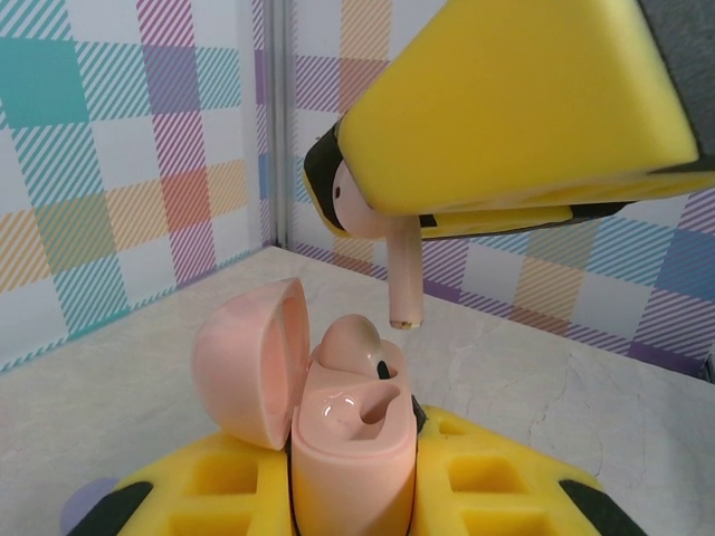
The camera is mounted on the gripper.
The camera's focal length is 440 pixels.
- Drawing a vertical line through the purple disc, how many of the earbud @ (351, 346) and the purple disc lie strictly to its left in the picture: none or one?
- None
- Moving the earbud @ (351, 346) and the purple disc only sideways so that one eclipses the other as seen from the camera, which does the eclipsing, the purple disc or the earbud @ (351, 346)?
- The earbud
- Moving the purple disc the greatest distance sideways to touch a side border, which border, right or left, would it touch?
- Right
